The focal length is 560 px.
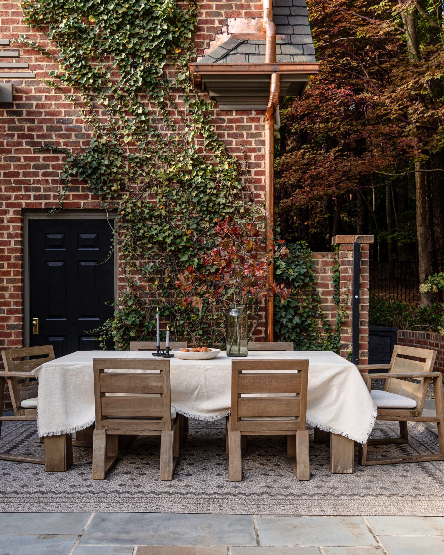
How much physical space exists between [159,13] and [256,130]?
1.63 metres

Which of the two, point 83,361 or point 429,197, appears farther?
point 429,197

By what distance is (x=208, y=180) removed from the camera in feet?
20.5

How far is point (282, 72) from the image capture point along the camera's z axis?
5.75 m

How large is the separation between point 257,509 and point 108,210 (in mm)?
3889

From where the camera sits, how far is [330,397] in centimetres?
420

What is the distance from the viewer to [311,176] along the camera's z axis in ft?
43.2

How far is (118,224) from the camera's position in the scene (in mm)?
6265

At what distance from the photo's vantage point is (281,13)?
6.36 meters

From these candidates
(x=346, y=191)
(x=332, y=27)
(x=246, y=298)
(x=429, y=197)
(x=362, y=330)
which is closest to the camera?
(x=246, y=298)

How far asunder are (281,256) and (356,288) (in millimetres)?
875

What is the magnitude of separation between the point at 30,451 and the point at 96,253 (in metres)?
2.41

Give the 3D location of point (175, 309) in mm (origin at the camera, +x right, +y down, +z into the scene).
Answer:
(-516, 357, 6209)

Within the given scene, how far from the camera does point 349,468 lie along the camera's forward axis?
418 cm

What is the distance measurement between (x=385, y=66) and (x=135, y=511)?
1050cm

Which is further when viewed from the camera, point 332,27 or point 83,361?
point 332,27

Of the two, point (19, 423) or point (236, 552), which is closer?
point (236, 552)

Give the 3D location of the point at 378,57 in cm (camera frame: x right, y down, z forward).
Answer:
(340, -479, 1230)

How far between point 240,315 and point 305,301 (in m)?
1.83

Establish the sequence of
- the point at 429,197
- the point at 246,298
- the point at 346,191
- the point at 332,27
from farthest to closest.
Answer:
the point at 429,197, the point at 346,191, the point at 332,27, the point at 246,298

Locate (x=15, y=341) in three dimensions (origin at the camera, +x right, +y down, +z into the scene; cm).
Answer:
(-231, 72, 627)

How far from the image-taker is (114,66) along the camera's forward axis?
621 cm

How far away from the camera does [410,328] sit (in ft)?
32.0
